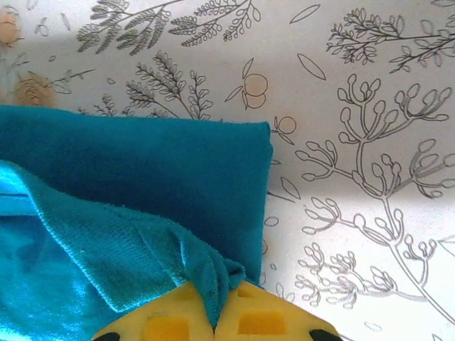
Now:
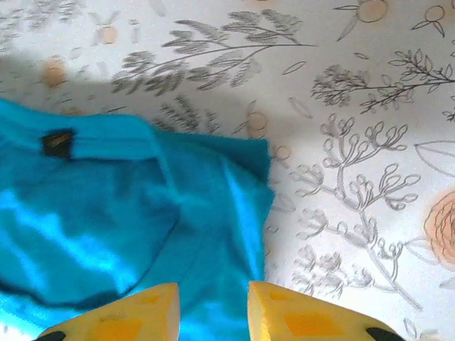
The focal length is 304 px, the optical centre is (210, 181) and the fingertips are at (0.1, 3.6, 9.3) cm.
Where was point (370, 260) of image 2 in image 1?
[395, 261]
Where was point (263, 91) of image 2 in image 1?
[263, 45]
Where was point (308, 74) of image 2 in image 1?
[323, 22]
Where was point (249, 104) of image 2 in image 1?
[246, 63]
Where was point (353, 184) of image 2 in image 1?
[376, 165]
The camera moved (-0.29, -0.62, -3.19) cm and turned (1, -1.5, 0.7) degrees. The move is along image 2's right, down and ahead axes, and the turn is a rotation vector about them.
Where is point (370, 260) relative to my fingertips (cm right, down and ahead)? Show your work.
Same point in image 1: (395, 261)
Lens distortion: small
With the camera's turn undone = (395, 261) rotated by (-1, 1.5, -0.7) degrees = (408, 266)
Shift in x = 408 - 370 = 38 px
Pixels from centre = 408 - 210 = 198 px
Depth = (focal length × move right - pixels from centre × move ahead) / shift = (304 × (-0.29) - 198 × (-3.19)) / 38 = (-88.16 - (-631.62)) / 38 = 543.46 / 38 = 14.3 cm
Right of the camera ≈ 7.7 cm
Down from the camera ≈ 3.8 cm
Offset = (right, down, depth) - fingertips = (7.7, 3.8, 14.3) - (0.1, 3.6, 9.3) = (7.6, 0.2, 5.0) cm
Would closing now pinch that exact spot? no
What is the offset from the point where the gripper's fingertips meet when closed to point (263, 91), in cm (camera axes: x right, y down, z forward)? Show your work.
Same point in image 1: (263, 45)
Lens distortion: small
With the camera's turn undone = (263, 45) rotated by (-1, 1.5, -0.7) degrees = (269, 50)
Shift in y = 50 - 91 = -41 px
Pixels from centre = 50 - 181 = -131 px
Depth = (focal length × move down - pixels from centre × move ahead) / shift = (304 × (-0.62) - (-131) × (-3.19)) / (-41) = (-188.48 - 417.89) / (-41) = -606.37 / (-41) = 14.8 cm
Right of the camera = (x - centre x) × depth / focal length = (263 - 210) × 14.8 / 304 = 2.6 cm
Down from the camera = (y - centre y) × depth / focal length = (91 - 181) × 14.8 / 304 = -4.4 cm
Offset = (right, down, depth) - fingertips = (2.6, -4.4, 14.8) - (0.1, 3.6, 9.3) = (2.5, -8.0, 5.5) cm
Would closing now pinch that exact spot? no
